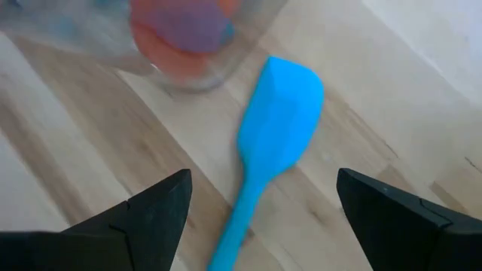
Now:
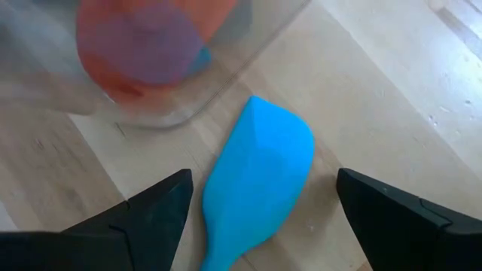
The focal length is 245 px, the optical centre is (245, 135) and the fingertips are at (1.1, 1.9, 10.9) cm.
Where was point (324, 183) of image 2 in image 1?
[337, 125]
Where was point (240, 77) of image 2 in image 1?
[259, 42]
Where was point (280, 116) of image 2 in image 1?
[294, 70]
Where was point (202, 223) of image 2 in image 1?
[239, 157]
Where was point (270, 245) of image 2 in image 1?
[294, 172]
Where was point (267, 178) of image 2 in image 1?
[288, 121]
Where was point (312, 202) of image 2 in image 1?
[327, 139]
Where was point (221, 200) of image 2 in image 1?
[252, 139]
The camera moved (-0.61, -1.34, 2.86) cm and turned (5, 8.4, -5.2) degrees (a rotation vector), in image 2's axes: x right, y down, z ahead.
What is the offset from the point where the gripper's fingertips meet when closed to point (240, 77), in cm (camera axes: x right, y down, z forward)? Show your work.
In image 1: (259, 42)
Lens distortion: small
With the camera's turn undone = (259, 42) rotated by (-5, -8.4, 5.2) degrees = (230, 66)
Shift in y = 66 - 77 = -11 px
Pixels from centre = 66 - 135 = -69 px
Depth = (focal length * move down - pixels from centre * move ahead) / shift = (245 * (-1.34) - (-69) * 2.86) / (-11) = (-328.3 - (-197.34)) / (-11) = -130.96 / (-11) = 11.9 cm
Right of the camera = (x - centre x) * depth / focal length = (240 - 245) * 11.9 / 245 = -0.2 cm
Down from the camera = (y - centre y) * depth / focal length = (77 - 135) * 11.9 / 245 = -2.8 cm
From the fingertips = (right, down, depth) - fingertips = (-0.2, -2.8, 11.9) - (1.1, 1.9, 10.9) = (-1.3, -4.7, 1.0) cm
Between the fingers? no
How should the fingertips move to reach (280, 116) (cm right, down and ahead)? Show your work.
In image 1: (294, 70)
Lens distortion: small
With the camera's turn undone = (294, 70) rotated by (-5, -8.4, 5.2) degrees = (261, 96)
Shift in y = 96 - 116 = -20 px
Pixels from centre = 96 - 135 = -39 px
Depth = (focal length * move down - pixels from centre * move ahead) / shift = (245 * (-1.34) - (-39) * 2.86) / (-20) = (-328.3 - (-111.54)) / (-20) = -216.76 / (-20) = 10.8 cm
Right of the camera = (x - centre x) * depth / focal length = (280 - 245) * 10.8 / 245 = 1.5 cm
Down from the camera = (y - centre y) * depth / focal length = (116 - 135) * 10.8 / 245 = -0.8 cm
From the fingertips = (right, down, depth) - fingertips = (1.5, -0.8, 10.8) - (1.1, 1.9, 10.9) = (0.4, -2.7, -0.1) cm
Between the fingers? no
